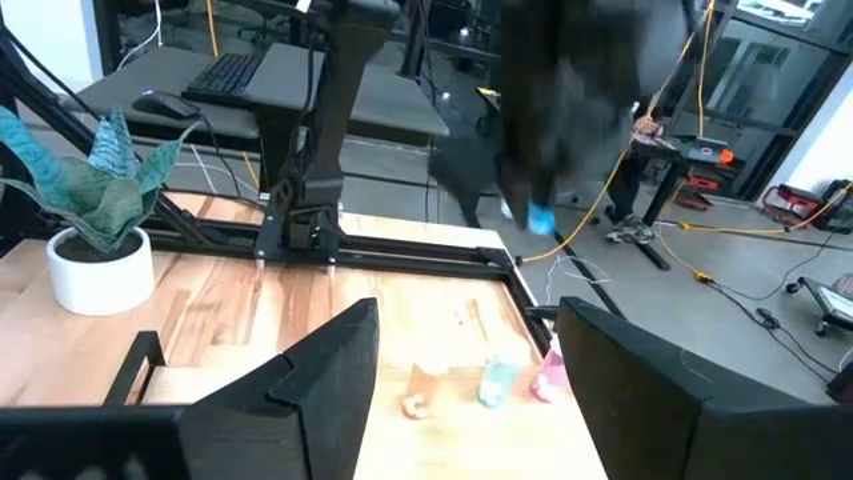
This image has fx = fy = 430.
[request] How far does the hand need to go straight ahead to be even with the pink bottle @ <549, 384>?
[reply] approximately 20.7cm
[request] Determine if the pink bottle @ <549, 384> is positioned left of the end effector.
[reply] no
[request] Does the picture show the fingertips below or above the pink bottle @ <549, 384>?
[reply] above
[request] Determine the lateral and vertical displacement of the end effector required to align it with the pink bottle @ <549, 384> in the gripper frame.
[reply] right by 8.7cm, down by 19.2cm
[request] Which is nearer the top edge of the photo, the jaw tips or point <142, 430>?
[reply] the jaw tips
